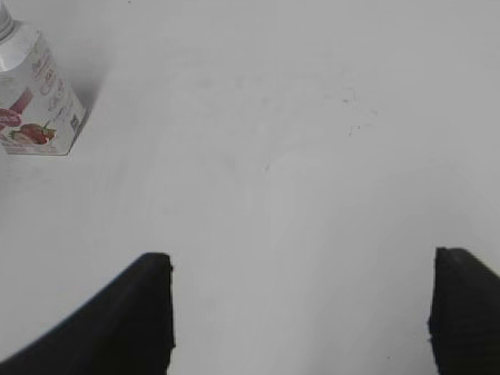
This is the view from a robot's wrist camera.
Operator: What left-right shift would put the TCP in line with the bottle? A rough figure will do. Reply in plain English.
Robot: For the fingers to line up with the bottle, the hand should shift 20 cm left.
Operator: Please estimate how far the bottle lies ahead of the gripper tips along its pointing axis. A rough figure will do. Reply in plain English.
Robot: The forward distance from the fingertips along the tool axis to the bottle is 29 cm.
